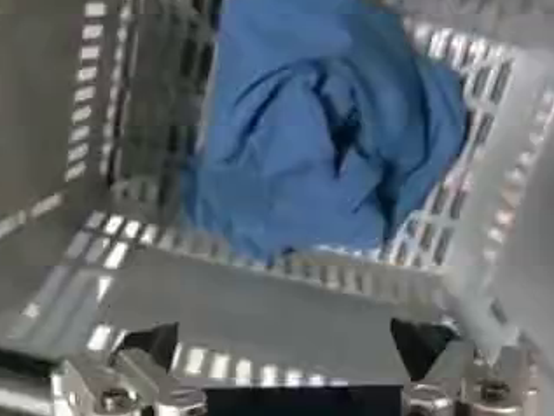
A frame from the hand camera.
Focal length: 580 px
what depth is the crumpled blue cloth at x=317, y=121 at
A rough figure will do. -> About 35cm from the camera.
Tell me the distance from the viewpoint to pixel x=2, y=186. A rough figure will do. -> Somewhere near 35cm.
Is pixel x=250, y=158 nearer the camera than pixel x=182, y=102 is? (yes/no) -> Yes.
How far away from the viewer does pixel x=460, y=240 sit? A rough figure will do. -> 46cm from the camera.
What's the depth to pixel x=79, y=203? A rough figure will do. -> The camera is 44cm from pixel x=79, y=203.
